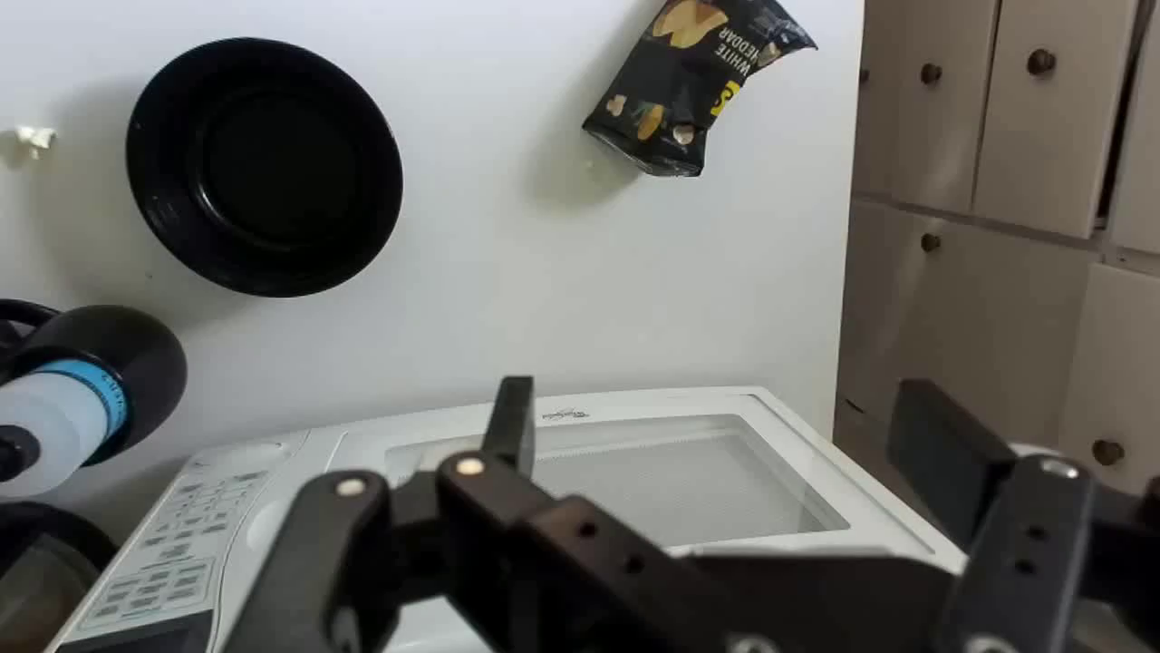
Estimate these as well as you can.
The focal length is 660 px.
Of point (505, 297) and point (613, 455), point (505, 297) is lower.
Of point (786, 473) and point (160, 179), point (786, 473) is higher.
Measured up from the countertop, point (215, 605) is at 24 centimetres.
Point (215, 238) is 3 centimetres above the countertop.
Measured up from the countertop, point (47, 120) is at 0 centimetres.
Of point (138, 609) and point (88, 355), point (138, 609) is higher.
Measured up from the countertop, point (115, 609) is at 23 centimetres.
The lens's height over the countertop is 57 centimetres.
